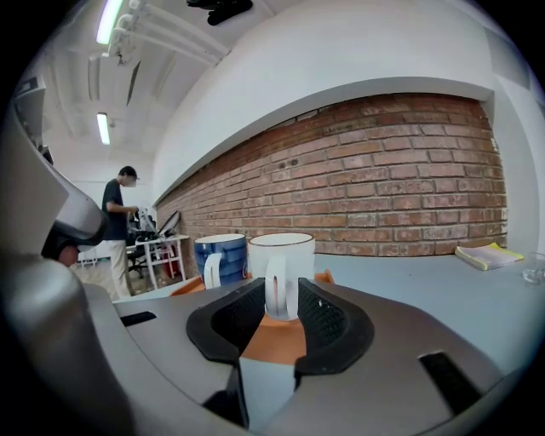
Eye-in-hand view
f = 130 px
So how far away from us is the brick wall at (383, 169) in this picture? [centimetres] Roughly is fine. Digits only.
39
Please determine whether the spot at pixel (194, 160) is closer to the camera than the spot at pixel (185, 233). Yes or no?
yes
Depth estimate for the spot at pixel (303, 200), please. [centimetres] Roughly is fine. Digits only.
58
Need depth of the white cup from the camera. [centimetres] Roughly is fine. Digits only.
12
